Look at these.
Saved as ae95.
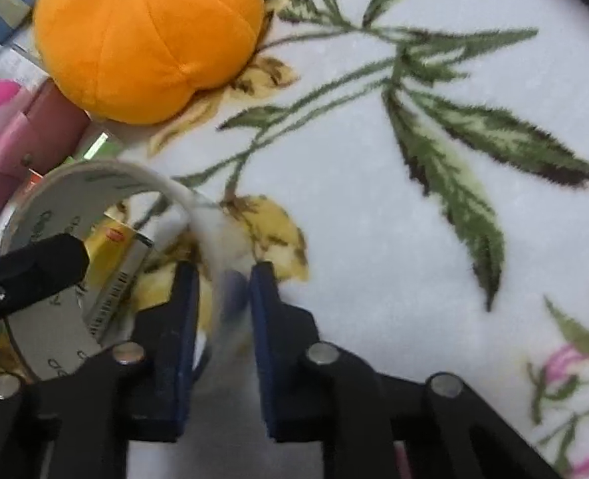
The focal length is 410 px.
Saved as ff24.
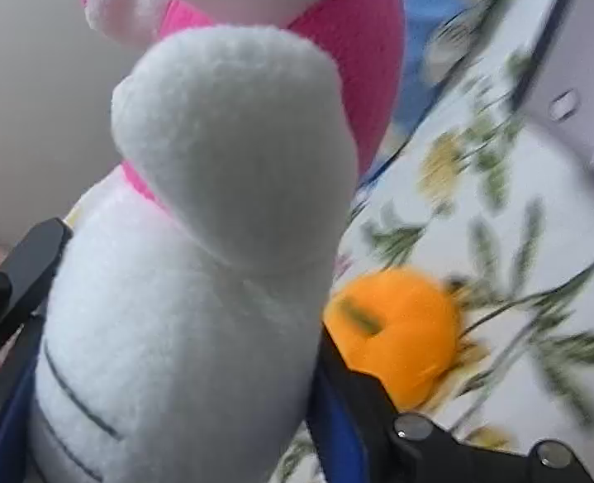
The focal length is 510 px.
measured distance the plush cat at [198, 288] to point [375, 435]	4.0 centimetres
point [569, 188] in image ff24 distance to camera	40.1 centimetres
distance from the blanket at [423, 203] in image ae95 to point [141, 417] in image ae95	11.5 centimetres
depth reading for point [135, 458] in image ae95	13.9 centimetres
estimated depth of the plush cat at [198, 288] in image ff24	8.5 centimetres
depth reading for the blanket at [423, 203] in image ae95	14.4 centimetres
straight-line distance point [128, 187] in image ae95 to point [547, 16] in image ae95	21.2 centimetres
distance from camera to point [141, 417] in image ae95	7.0 centimetres
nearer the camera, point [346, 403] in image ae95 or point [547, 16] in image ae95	point [346, 403] in image ae95
